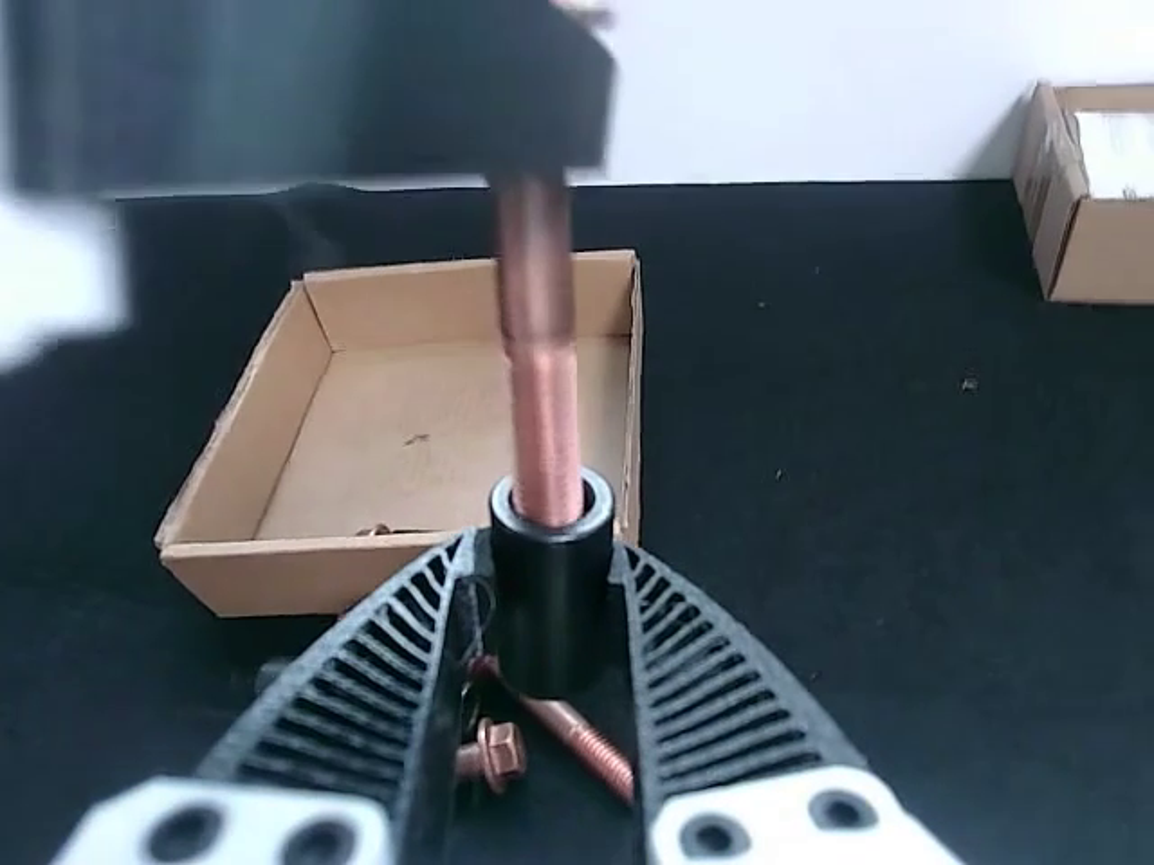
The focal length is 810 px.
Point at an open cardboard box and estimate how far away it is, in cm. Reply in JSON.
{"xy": [453, 287], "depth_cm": 39.8}
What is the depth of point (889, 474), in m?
0.325
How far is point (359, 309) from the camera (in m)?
0.408
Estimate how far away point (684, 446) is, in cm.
35.1
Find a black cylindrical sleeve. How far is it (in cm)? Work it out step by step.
Position in the image: (545, 615)
Endpoints: (494, 582), (611, 586)
Size in the image = sqrt((611 - 494)^2 + (586 - 582)^2) = 117 px
True size: about 1.8 cm
Depth = focal length * true size / size in the image = 810 * 1.8 / 117 = 12.5 cm
